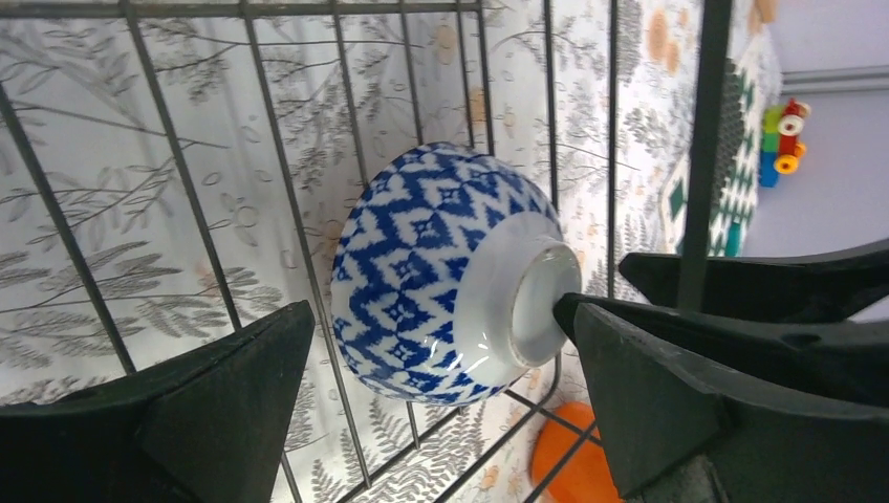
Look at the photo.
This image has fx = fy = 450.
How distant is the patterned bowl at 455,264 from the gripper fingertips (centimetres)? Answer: Estimated at 1.7 cm.
